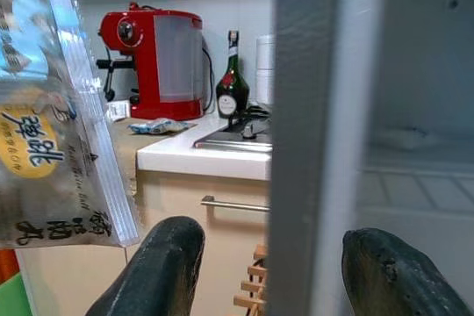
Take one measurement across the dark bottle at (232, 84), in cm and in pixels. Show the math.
Actual size ≈ 20.1 cm
Opposite edges: (232, 31), (232, 116)
Apparent size = 116 - 31 = 85 px
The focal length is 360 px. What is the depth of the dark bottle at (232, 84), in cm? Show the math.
Distance = focal length * actual size / apparent size = 360 * 20.1 / 85 = 85.1 cm
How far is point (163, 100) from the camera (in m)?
0.948
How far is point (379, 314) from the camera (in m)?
0.078
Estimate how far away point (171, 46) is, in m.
0.840
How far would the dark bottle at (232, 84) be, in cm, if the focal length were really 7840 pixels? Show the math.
Distance = focal length * actual size / apparent size = 7840 * 20.1 / 85 = 1853.9 cm
